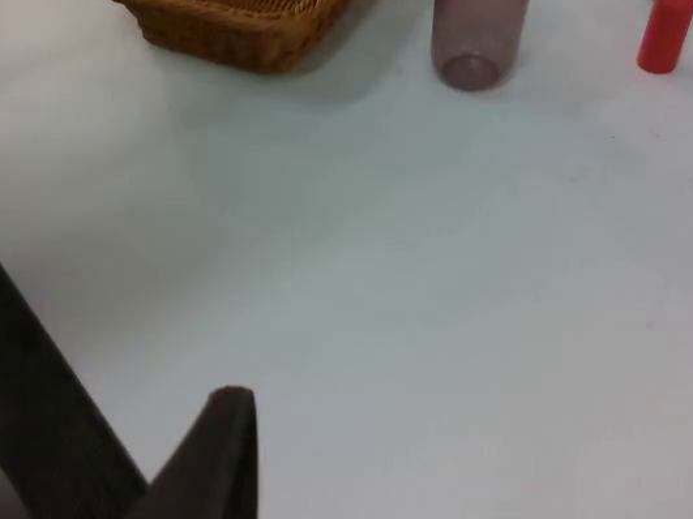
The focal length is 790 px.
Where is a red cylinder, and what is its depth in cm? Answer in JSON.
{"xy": [675, 4], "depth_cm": 58.2}
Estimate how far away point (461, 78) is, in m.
0.611
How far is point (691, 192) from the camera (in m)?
0.533
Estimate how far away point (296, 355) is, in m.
0.464
